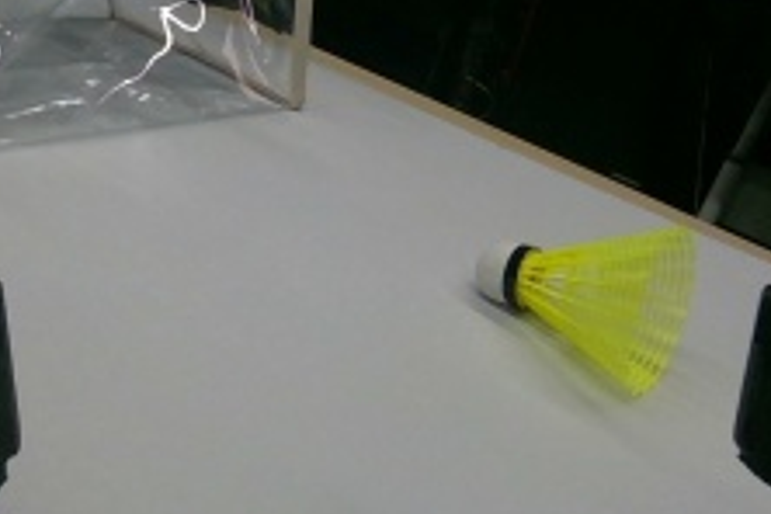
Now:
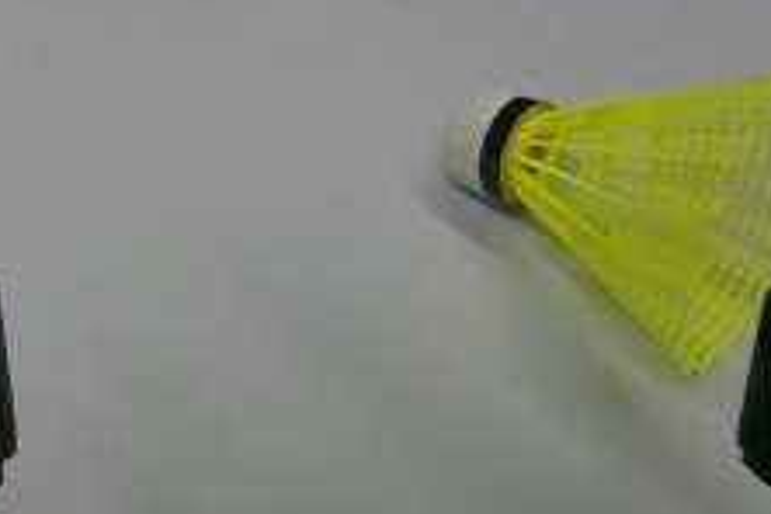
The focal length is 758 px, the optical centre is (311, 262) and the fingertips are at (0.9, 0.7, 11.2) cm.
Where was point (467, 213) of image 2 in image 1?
[491, 311]
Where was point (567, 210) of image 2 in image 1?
[555, 309]
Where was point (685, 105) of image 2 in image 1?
[615, 253]
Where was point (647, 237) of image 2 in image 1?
[602, 326]
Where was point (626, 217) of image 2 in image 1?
[589, 315]
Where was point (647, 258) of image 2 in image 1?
[604, 337]
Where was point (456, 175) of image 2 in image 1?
[485, 290]
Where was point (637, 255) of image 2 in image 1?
[598, 335]
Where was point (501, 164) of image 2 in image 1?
[516, 281]
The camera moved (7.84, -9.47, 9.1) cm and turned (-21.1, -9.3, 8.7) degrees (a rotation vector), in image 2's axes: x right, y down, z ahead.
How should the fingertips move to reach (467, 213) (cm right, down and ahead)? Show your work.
In image 1: (491, 311)
Lens distortion: small
Without the rotation = (491, 311) rotated by (21.1, 9.3, -8.7) degrees = (626, -23)
Disparity in y = -23 - 213 = -236 px
Pixels from centre = -23 - 262 = -285 px
Depth = (focal length · move down - pixels from centre · move ahead) / disparity = (758 · (-9.47) - (-285) · 9.1) / (-236) = (-7178.26 - (-2593.5)) / (-236) = -4584.76 / (-236) = 19.4 cm
Right of the camera = (x - centre x) · depth / focal length = (467 - 311) · 19.4 / 758 = 4.0 cm
Down from the camera = (y - centre y) · depth / focal length = (213 - 262) · 19.4 / 758 = -1.3 cm
From the fingertips = (right, down, depth) - fingertips = (4.0, -1.3, 19.4) - (0.9, 0.7, 11.2) = (3.1, -2.0, 8.2) cm
Between the fingers? no
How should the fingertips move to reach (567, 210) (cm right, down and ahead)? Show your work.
In image 1: (555, 309)
Lens distortion: small
Without the rotation = (555, 309) rotated by (21.1, 9.3, -8.7) degrees = (702, -39)
Disparity in y = -39 - 210 = -249 px
Pixels from centre = -39 - 262 = -301 px
Depth = (focal length · move down - pixels from centre · move ahead) / disparity = (758 · (-9.47) - (-301) · 9.1) / (-249) = (-7178.26 - (-2739.1)) / (-249) = -4439.16 / (-249) = 17.8 cm
Right of the camera = (x - centre x) · depth / focal length = (567 - 311) · 17.8 / 758 = 6.0 cm
Down from the camera = (y - centre y) · depth / focal length = (210 - 262) · 17.8 / 758 = -1.2 cm
From the fingertips = (right, down, depth) - fingertips = (6.0, -1.2, 17.8) - (0.9, 0.7, 11.2) = (5.1, -1.9, 6.6) cm
Between the fingers? no
